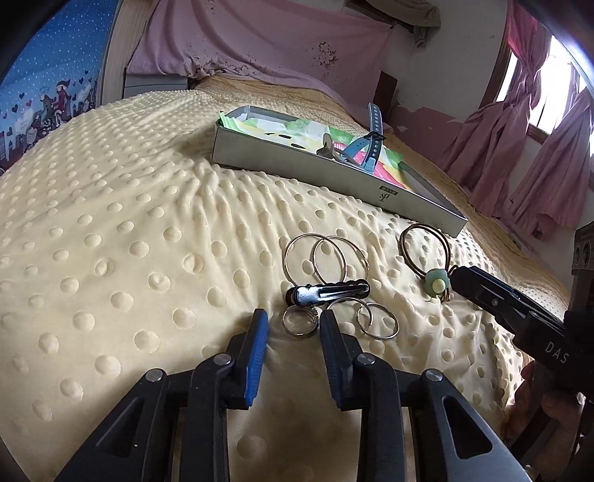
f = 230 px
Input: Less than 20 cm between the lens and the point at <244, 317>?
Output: yes
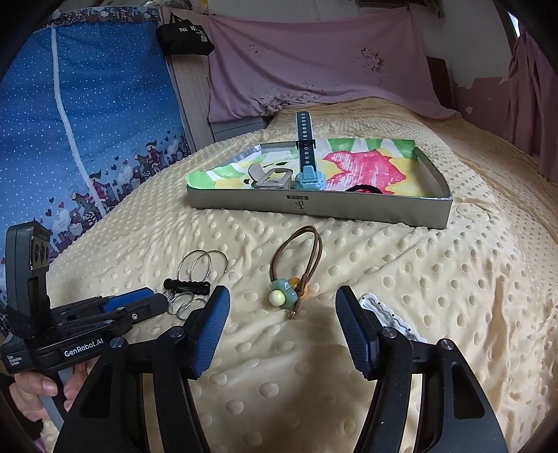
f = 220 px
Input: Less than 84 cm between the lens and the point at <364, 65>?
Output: no
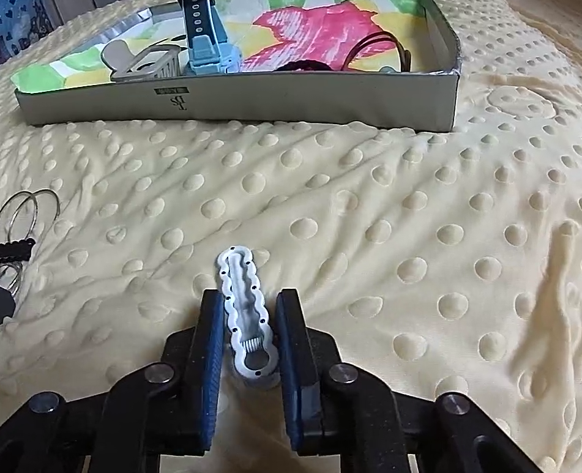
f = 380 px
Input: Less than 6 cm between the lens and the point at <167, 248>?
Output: no
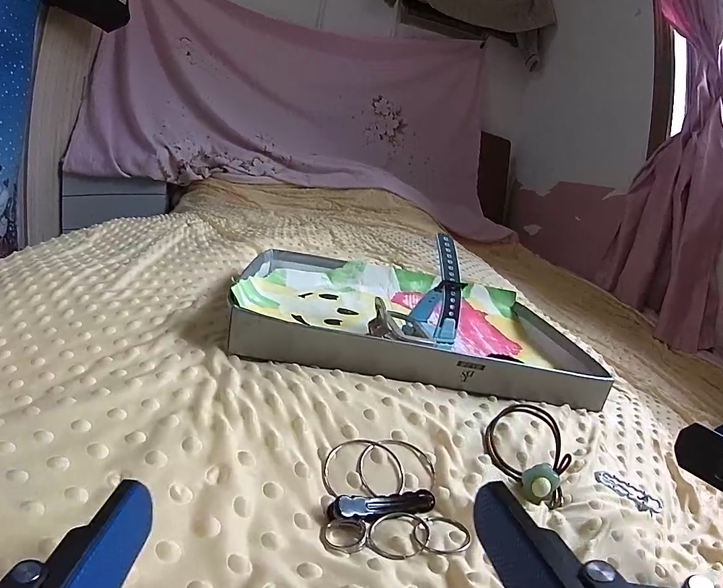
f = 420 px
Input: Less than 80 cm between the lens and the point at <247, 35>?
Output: no
